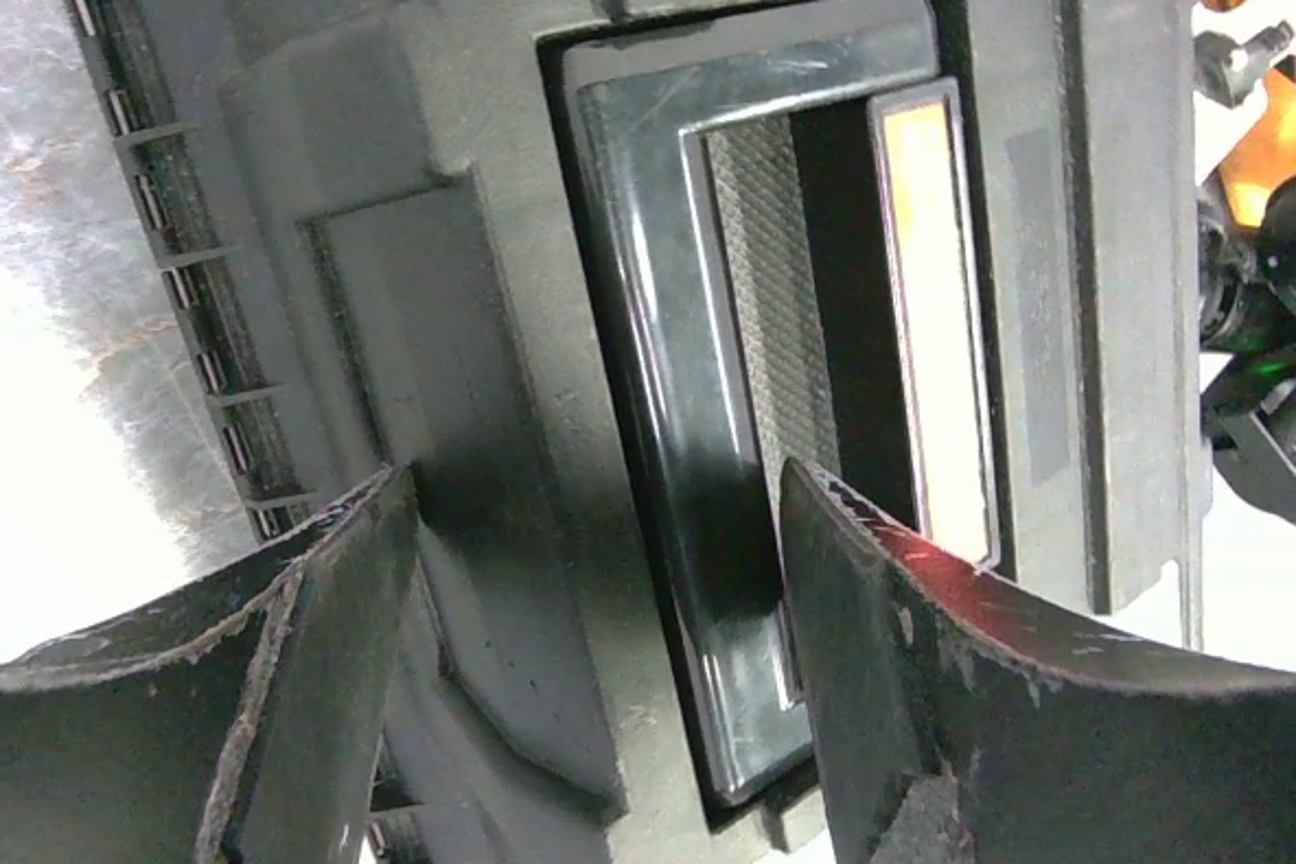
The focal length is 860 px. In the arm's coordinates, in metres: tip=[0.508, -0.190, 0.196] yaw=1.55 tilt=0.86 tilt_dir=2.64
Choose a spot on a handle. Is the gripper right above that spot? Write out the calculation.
Handle: pixel (649, 324)
Spot straight below the gripper: (596, 480)
Offset right in the image: about -0.001 m
Offset up in the image: about 0.028 m
Image right, in the arm's axes = (cos(yaw), sin(yaw)) = (cos(1.55), sin(1.55)) = (0.021, 1.000)
Image up, in the arm's axes = (-sin(yaw), cos(yaw)) = (-1.000, 0.021)
Move = offset right * image right + offset up * image up = -0.001 * (0.021, 1.000) + 0.028 * (-1.000, 0.021) = (-0.028, 0.000) m
Target = tip + move = (0.508, -0.190) + (-0.028, 0.000) = (0.480, -0.190) m
Distance to move = sqrt((-0.028)^2 + 0.000^2) = 0.028 m
Lined up (within 0.02 m)? 0.028 >= 0.02, so no
